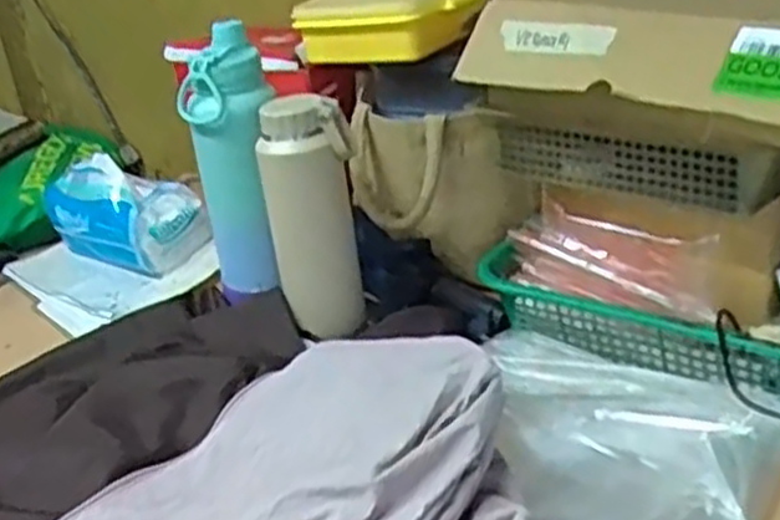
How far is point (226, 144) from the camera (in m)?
0.867
